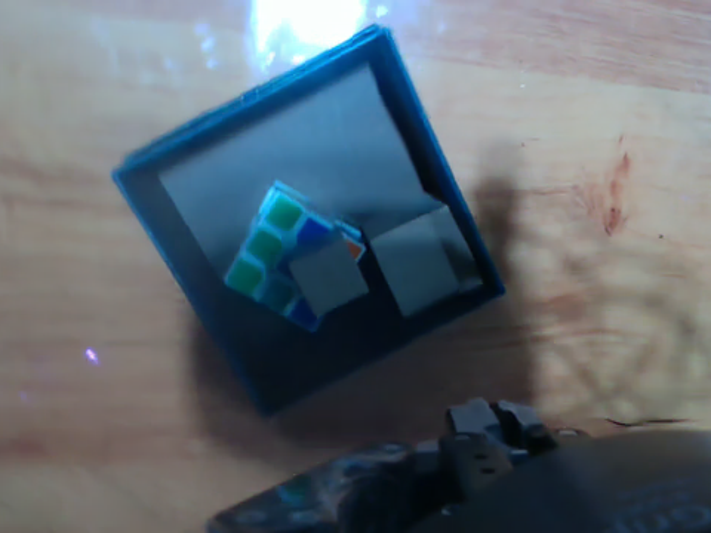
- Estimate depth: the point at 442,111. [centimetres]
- Around 39.7 centimetres.
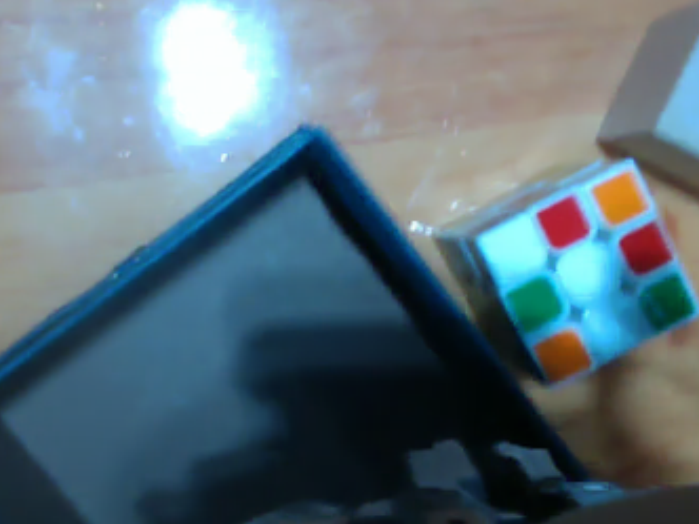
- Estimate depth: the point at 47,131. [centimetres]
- Around 33.0 centimetres.
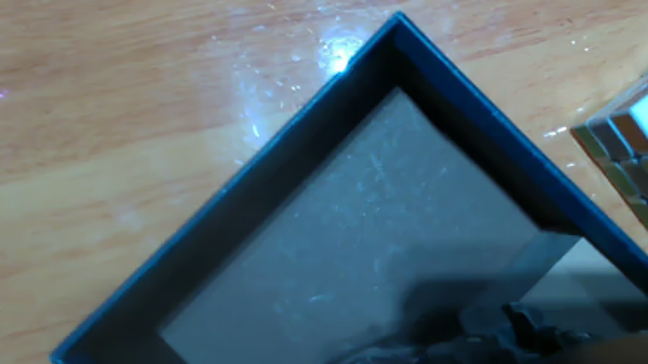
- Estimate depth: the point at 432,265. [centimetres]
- Around 26.7 centimetres.
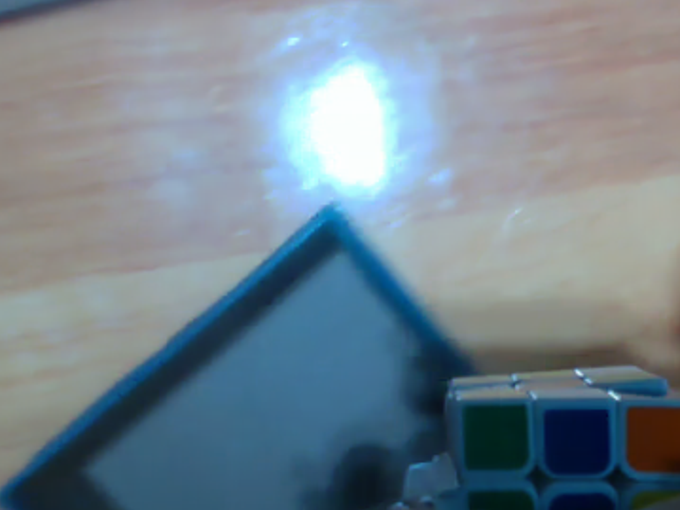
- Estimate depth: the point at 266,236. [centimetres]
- Around 36.8 centimetres.
